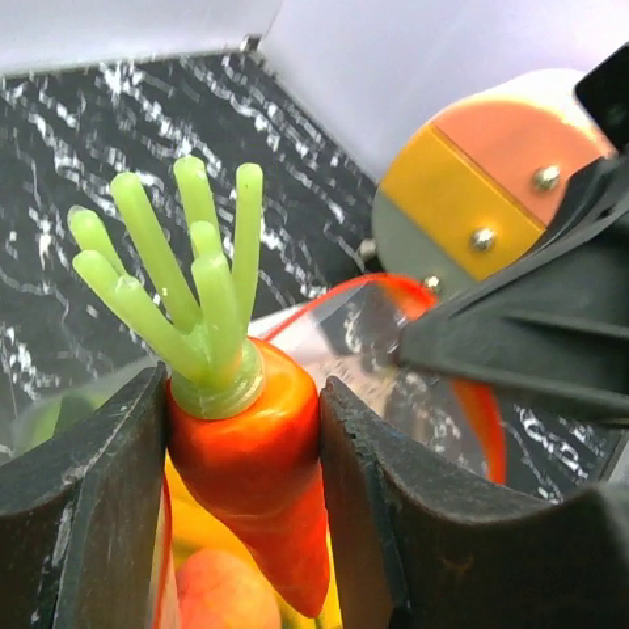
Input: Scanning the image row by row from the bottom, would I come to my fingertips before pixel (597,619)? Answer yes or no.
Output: no
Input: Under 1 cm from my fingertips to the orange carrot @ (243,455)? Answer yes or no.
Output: no
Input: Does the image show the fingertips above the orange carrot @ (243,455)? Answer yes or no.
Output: yes
